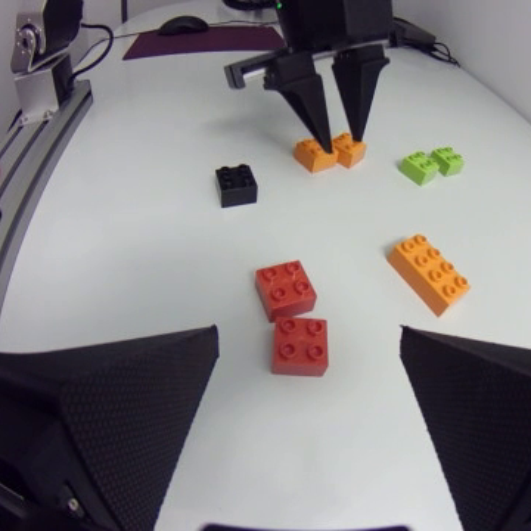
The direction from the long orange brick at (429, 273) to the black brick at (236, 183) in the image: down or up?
up
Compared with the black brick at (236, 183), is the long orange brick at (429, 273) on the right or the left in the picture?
right
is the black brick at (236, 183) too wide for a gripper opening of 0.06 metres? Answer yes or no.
no
